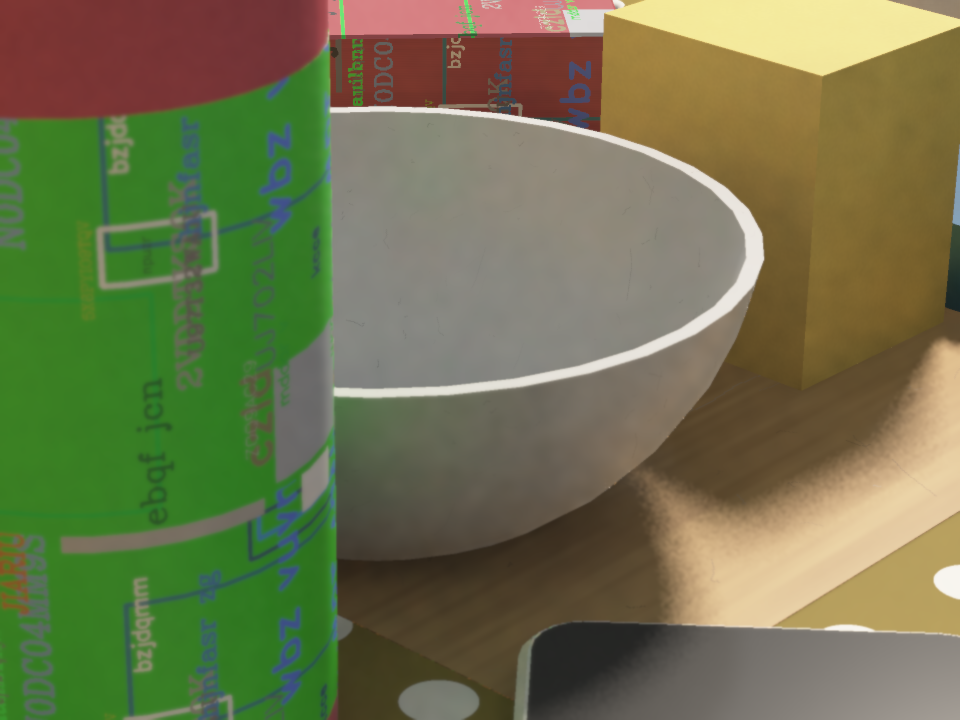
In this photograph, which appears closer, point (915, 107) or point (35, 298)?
point (35, 298)

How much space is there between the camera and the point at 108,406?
1.102 ft

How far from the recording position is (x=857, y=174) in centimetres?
51.3

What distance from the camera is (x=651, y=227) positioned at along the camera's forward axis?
1.638ft

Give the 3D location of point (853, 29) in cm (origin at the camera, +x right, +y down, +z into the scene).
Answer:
(7.3, -6.5, 52.0)

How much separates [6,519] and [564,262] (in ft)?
0.625

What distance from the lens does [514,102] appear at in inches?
25.37

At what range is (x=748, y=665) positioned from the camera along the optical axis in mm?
411

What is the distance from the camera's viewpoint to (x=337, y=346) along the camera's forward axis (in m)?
0.516

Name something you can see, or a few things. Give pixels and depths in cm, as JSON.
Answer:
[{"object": "box", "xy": [471, 56], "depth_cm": 63.9}]

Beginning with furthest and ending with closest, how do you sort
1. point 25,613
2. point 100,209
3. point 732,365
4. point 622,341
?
1. point 732,365
2. point 622,341
3. point 25,613
4. point 100,209

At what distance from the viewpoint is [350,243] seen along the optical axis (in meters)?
0.522

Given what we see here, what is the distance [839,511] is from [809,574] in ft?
0.080

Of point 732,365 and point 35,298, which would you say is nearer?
point 35,298

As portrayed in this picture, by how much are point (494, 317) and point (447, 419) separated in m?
0.110

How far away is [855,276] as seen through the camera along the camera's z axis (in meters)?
0.523

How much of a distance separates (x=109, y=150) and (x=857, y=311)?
0.238 m

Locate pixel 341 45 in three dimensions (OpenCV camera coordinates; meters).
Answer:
(-0.033, -0.075, 0.636)
